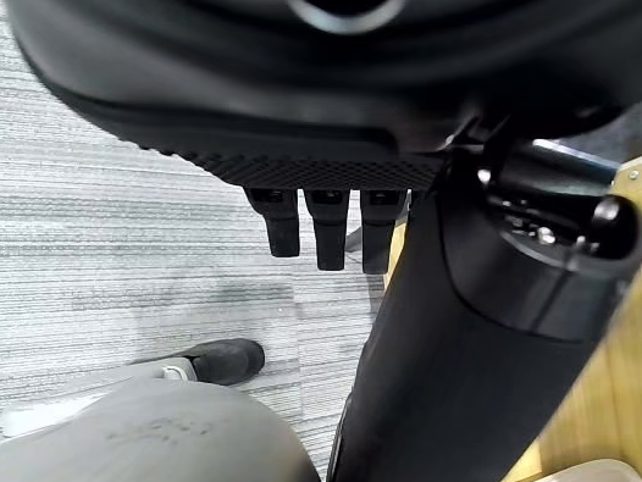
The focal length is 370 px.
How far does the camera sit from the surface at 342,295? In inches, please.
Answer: 24.1 in
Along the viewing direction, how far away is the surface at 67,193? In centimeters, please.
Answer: 55.3 cm
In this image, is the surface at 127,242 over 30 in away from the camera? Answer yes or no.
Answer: no
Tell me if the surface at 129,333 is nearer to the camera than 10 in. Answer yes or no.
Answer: no
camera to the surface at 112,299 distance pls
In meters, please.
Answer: 0.547 m
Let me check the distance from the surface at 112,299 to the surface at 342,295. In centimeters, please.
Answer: 32.6 cm
